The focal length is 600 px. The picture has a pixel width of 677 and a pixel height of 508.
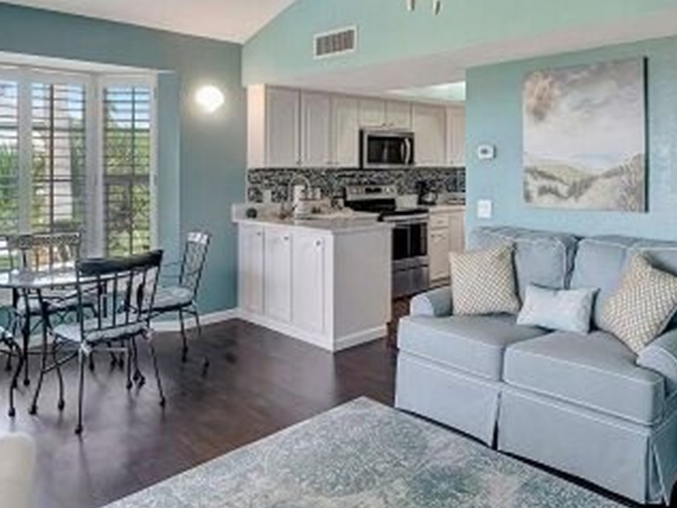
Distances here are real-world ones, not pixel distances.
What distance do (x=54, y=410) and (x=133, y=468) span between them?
1.01 metres

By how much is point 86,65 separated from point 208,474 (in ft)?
11.2

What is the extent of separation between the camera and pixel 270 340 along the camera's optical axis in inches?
198

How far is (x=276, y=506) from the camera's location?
269 cm

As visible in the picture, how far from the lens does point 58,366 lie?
4.14 m

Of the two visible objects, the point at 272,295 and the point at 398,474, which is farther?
the point at 272,295

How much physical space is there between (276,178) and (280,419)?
285cm

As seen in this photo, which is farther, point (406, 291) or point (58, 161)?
point (406, 291)

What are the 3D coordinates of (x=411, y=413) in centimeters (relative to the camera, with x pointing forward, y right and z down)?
(347, 44, 86)

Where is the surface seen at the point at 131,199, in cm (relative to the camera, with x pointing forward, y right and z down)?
(545, -166, -50)

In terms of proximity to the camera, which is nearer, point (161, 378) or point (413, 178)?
point (161, 378)

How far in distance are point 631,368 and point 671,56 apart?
1.74 meters

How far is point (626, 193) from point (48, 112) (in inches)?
172

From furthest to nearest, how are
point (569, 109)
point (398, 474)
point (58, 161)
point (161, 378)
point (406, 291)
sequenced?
1. point (406, 291)
2. point (58, 161)
3. point (161, 378)
4. point (569, 109)
5. point (398, 474)

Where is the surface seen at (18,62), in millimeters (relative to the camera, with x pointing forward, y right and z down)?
(4837, -2295, -1456)

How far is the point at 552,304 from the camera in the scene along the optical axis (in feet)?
10.2

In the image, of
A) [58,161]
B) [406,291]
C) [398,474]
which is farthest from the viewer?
[406,291]

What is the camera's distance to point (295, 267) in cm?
498

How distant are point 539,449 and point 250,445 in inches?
55.6

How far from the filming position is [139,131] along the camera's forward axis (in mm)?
5394

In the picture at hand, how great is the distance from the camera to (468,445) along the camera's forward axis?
9.95ft

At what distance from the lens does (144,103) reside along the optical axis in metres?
5.34

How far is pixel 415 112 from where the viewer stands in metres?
6.57
